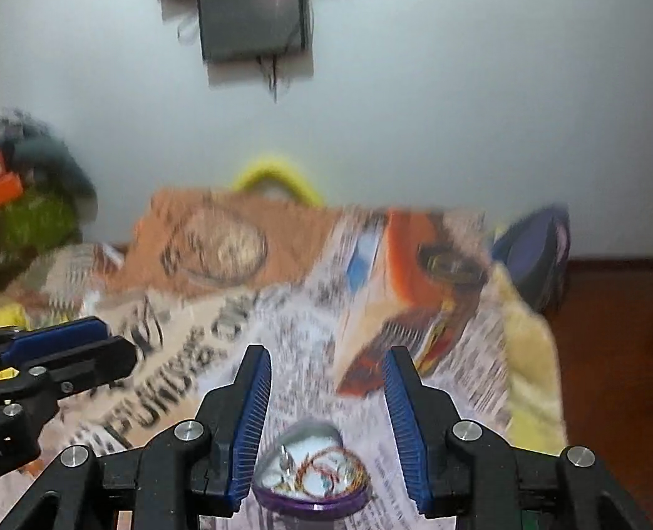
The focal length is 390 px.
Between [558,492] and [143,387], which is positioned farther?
[143,387]

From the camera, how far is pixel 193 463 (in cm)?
6.6

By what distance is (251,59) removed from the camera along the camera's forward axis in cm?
129.2

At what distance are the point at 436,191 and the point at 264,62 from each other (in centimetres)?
84.0

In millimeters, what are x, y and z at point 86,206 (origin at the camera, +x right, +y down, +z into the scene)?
(-1193, -288, 1641)

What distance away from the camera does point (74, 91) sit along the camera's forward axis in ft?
4.454

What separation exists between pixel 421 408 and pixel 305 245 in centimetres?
73.3

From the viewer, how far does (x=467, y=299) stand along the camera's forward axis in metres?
0.619

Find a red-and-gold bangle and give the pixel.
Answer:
(329, 466)

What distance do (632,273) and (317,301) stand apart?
1.903 metres

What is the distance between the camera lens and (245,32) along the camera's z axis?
46.35 inches

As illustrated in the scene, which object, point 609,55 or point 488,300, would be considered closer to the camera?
point 488,300

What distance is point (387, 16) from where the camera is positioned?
117.4cm

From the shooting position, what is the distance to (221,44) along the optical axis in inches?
47.22

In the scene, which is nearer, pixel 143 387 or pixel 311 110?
pixel 143 387

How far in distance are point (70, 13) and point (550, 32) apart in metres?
2.031

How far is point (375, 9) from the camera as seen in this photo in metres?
1.165

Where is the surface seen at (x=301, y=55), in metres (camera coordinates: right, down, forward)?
(-0.090, -0.771, 1.274)
